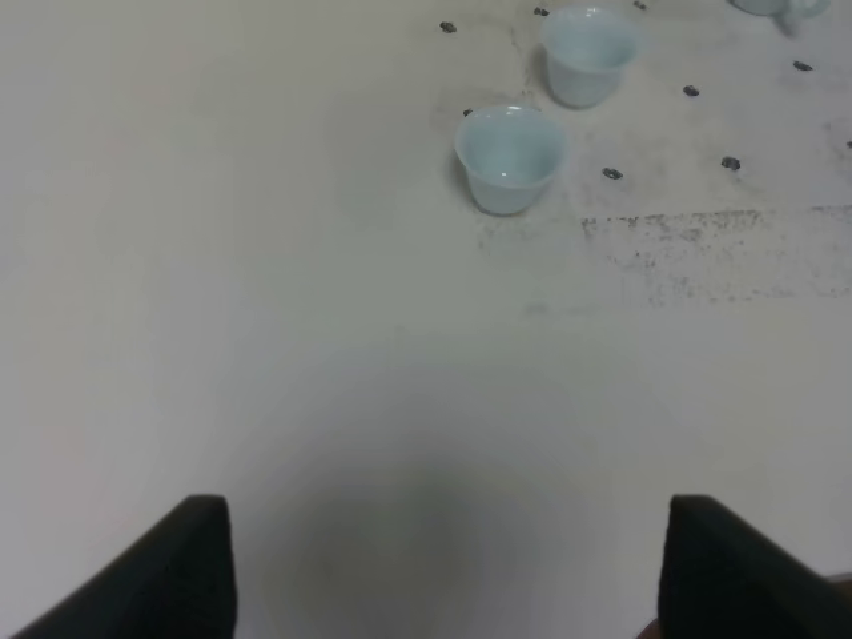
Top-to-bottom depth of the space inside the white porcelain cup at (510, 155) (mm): 32
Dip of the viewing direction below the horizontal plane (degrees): 57
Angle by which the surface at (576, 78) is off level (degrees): 78
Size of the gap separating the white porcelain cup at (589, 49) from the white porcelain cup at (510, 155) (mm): 50
